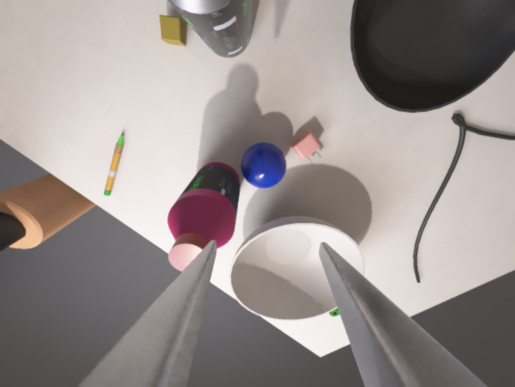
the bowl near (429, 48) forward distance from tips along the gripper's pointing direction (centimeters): 16.0
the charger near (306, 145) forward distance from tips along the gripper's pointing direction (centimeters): 14.1
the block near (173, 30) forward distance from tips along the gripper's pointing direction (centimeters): 14.0
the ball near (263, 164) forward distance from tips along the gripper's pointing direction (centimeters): 10.7
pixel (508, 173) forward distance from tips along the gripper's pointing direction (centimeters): 16.8
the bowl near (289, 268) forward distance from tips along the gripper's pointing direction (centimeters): 15.9
